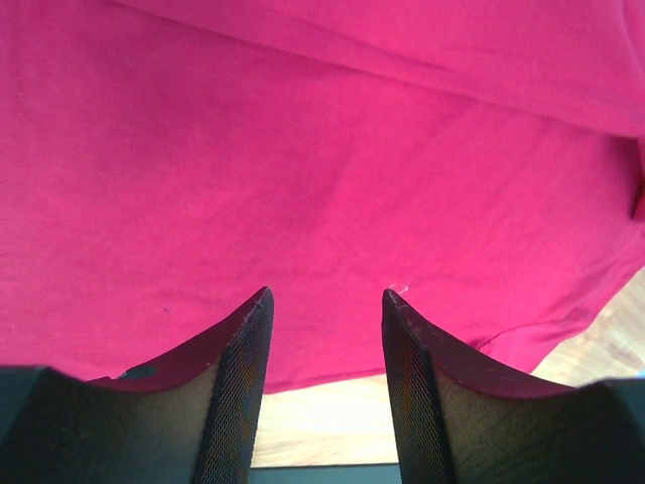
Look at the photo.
Input: If I'm looking through this camera, how far away is the red cloth at column 303, row 171?
Output: 22.0 centimeters from the camera.
Input: Depth estimate for the spot at column 481, row 255, please.
Output: It's 33.3 centimeters away.
Input: Which one is farther, camera-wise: the spot at column 42, row 184 or the spot at column 136, row 326?
Output: The spot at column 136, row 326 is farther.
